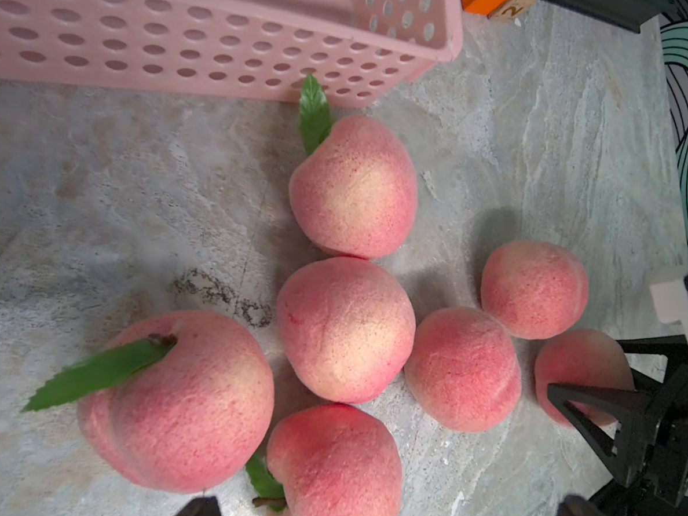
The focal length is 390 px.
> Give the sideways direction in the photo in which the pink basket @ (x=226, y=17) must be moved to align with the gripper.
right
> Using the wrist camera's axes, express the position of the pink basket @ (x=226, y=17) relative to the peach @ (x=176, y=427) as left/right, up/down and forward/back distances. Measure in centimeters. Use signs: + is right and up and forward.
1.3, 15.1, 1.4
